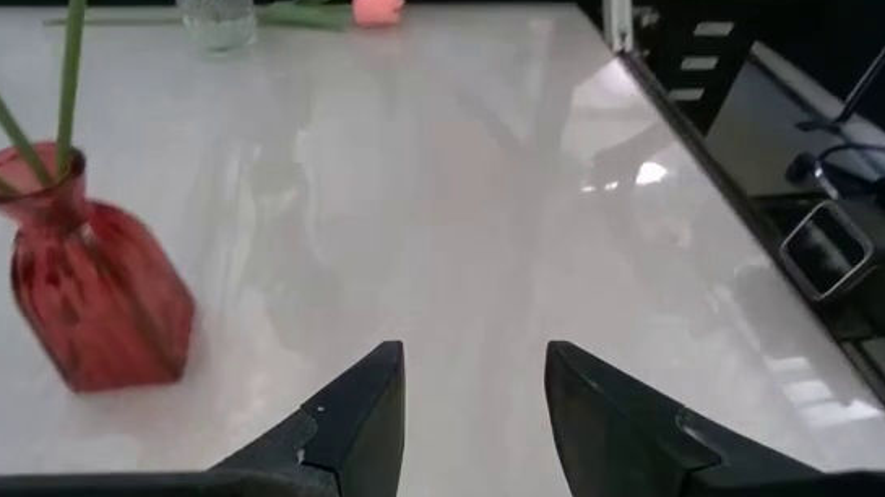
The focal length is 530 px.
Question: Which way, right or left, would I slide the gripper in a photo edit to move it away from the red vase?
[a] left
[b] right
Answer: [b]

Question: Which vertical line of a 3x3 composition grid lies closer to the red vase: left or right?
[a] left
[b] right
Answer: [a]

